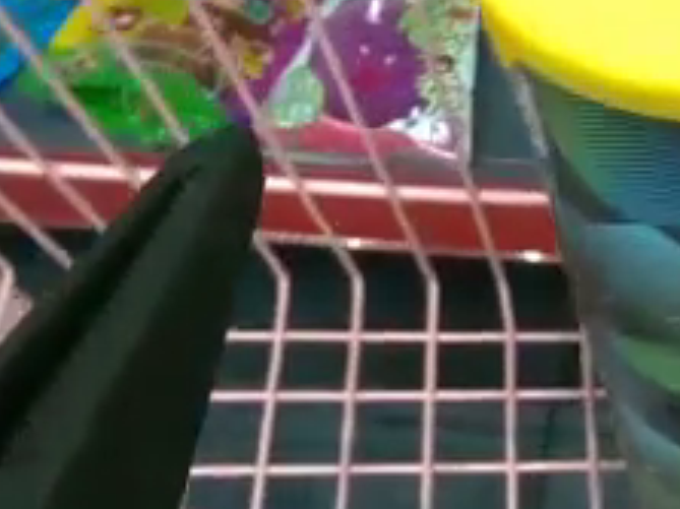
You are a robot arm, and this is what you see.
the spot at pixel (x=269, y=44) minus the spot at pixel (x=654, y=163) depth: 15.7 inches
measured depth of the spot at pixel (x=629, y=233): 4.9 inches
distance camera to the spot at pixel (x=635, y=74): 3.9 inches
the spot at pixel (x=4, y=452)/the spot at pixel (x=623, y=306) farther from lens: The spot at pixel (x=623, y=306)
